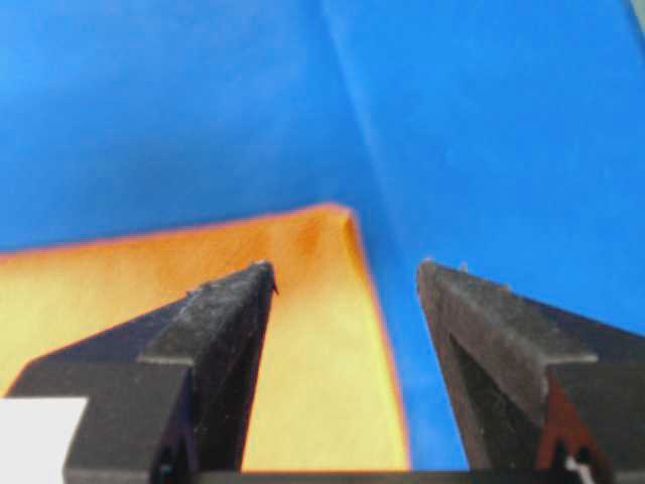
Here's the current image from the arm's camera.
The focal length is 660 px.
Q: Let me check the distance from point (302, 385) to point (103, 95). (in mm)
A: 171 mm
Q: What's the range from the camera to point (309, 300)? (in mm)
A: 305 mm
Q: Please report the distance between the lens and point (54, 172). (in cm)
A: 30.6 cm
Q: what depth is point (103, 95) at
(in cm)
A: 32.2 cm
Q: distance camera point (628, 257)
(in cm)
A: 33.5 cm
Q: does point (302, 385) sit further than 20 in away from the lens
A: no
